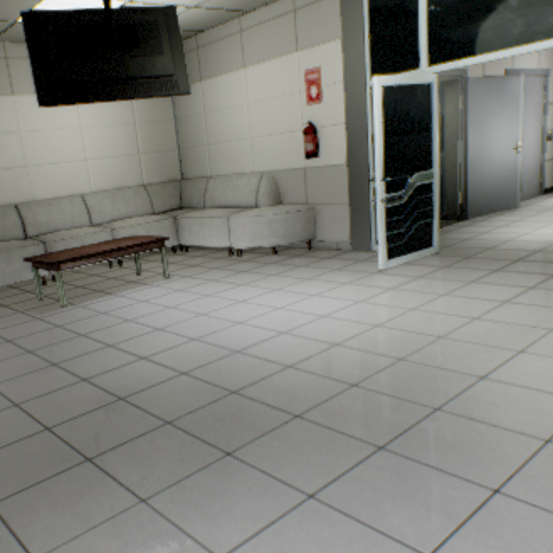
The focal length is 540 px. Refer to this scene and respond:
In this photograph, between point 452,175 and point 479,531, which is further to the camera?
point 452,175

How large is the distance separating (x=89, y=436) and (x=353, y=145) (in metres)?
5.35

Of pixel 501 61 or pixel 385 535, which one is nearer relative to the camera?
pixel 385 535

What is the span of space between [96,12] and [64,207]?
11.2ft

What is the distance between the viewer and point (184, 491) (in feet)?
7.45

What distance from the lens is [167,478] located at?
7.79 feet

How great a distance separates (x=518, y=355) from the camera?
3.60m

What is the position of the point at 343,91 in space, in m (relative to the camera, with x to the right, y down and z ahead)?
(0.76, -2.27, 7.04)

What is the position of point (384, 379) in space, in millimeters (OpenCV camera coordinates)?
(610, 618, 3346)

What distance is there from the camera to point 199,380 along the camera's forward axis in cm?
346

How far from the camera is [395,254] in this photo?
248 inches

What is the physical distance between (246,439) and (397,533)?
91 centimetres

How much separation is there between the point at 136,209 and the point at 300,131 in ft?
9.41

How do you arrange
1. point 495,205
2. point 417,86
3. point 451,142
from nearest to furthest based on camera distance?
point 417,86
point 451,142
point 495,205

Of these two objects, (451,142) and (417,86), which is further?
(451,142)

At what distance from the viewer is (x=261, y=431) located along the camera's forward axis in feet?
9.11

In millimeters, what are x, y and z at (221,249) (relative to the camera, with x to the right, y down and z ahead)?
(-923, -415, 8498)

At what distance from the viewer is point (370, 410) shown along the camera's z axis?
2951mm

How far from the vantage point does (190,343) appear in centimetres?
418

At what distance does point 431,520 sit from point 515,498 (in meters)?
0.36

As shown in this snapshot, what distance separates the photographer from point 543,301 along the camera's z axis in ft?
15.2

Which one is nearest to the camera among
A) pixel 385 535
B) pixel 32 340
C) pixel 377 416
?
pixel 385 535

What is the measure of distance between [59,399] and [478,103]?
763cm
